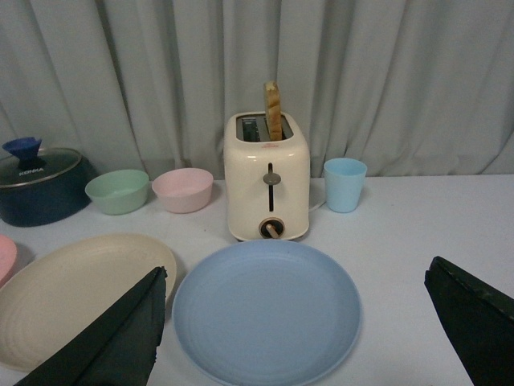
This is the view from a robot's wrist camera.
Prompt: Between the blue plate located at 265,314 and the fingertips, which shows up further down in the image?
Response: the blue plate located at 265,314

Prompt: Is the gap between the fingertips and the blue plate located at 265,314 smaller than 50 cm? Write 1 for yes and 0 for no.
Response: 1

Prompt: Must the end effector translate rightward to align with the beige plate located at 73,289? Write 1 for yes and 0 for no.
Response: 0

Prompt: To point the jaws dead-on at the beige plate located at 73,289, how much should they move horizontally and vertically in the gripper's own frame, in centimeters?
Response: 27 cm left, then 26 cm down

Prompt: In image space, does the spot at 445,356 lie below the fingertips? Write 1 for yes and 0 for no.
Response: 1

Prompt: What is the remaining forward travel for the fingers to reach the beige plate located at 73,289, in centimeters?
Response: about 24 cm

